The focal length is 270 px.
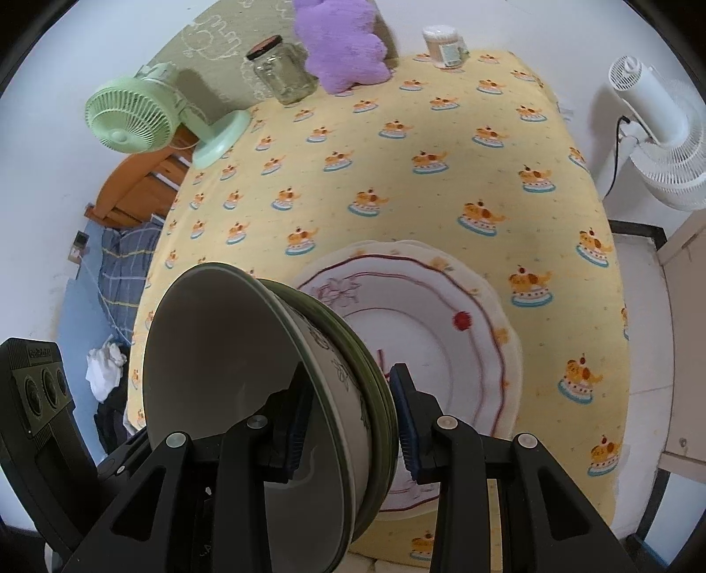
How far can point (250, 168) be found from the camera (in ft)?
1.248

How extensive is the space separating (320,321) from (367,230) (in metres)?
0.181

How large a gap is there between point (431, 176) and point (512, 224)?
96 millimetres

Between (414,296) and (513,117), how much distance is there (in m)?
0.270

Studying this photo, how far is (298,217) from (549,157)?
295mm

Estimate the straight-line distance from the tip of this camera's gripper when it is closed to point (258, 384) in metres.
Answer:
0.051

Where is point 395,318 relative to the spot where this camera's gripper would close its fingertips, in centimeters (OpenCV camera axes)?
(3.1, -2.5, 6.5)

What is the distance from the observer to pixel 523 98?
8.91 inches

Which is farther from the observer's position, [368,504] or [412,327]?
[412,327]

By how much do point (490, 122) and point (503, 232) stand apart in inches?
6.14

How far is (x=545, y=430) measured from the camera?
0.150 m

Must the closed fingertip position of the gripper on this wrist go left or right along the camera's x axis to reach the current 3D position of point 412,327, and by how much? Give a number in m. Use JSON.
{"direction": "right", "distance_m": 0.043}

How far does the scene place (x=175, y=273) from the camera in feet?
1.267

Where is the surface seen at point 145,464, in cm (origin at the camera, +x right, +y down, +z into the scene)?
(-5.8, 4.6, 5.0)

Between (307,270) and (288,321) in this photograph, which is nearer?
(288,321)

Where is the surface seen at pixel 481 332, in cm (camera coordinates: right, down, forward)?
(7.9, 1.9, 15.2)

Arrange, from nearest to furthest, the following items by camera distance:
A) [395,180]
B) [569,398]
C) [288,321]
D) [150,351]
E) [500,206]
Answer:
1. [288,321]
2. [150,351]
3. [569,398]
4. [500,206]
5. [395,180]

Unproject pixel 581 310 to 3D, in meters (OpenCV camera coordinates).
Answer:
(0.187, 0.007, 0.161)

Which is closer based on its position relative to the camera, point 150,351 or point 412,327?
point 150,351

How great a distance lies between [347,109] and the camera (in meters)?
0.333

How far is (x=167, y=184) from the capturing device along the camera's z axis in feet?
2.461

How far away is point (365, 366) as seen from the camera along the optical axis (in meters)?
0.094

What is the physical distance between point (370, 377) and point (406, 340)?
10.2cm

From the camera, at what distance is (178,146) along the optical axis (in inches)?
21.49

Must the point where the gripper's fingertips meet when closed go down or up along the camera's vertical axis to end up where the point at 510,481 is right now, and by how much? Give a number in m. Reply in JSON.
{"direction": "down", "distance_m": 0.017}

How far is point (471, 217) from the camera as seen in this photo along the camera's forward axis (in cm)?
22.0

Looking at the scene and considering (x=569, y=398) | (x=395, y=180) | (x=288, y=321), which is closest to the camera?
(x=288, y=321)
